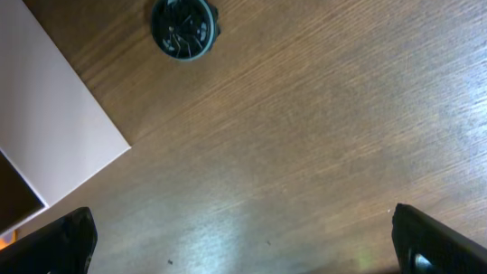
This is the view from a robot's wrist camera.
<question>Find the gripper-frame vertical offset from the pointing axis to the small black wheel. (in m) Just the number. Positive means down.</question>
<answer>-0.047</answer>
